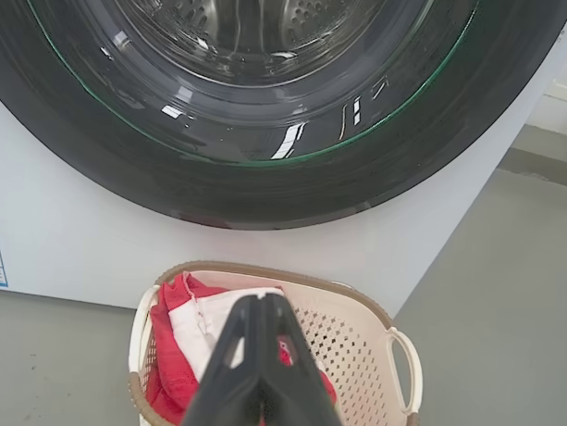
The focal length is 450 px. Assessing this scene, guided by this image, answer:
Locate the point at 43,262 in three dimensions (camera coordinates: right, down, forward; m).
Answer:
(-0.296, 0.059, 0.530)

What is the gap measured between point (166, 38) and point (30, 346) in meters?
0.396

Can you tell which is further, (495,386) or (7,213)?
(495,386)

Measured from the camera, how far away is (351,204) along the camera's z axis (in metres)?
0.466

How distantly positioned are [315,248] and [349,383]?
0.205 meters

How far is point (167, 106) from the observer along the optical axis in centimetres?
44.9

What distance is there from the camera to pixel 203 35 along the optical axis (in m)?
0.452

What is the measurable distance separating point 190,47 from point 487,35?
0.887 feet

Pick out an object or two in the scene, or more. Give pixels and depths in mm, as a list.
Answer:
- basket (380, 411): 549 mm

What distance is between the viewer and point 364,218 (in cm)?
52.5

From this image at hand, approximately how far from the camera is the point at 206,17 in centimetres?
44.5

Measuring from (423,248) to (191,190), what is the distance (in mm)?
281

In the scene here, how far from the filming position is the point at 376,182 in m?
0.457

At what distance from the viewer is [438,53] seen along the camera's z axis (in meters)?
0.425

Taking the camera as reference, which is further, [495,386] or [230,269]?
[495,386]

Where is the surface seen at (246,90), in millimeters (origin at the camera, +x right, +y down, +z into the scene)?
(-39, -125, 471)

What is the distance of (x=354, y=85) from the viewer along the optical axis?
1.484 feet
